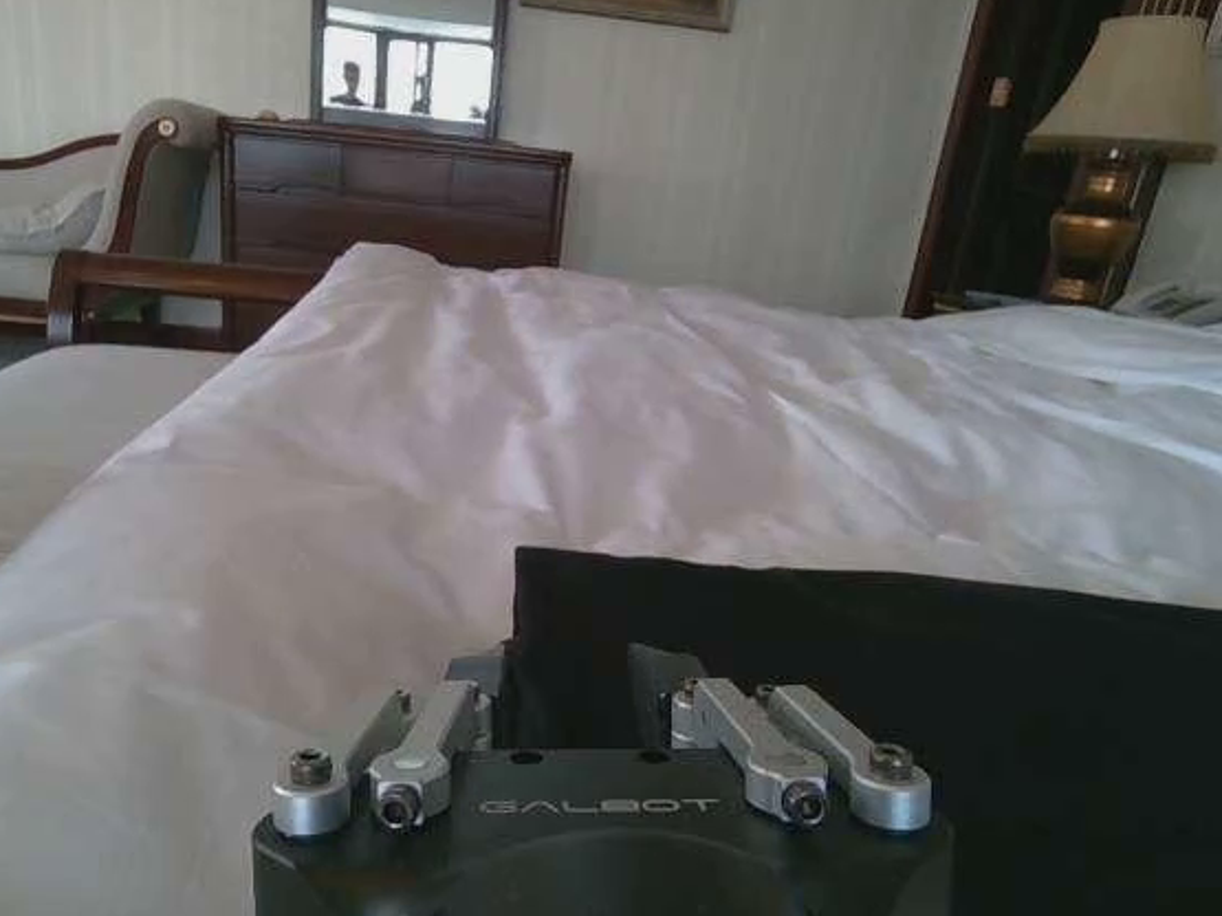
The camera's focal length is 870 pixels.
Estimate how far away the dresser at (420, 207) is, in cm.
288.2
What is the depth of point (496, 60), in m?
3.178
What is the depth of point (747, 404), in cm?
74.3
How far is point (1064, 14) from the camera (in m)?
3.164
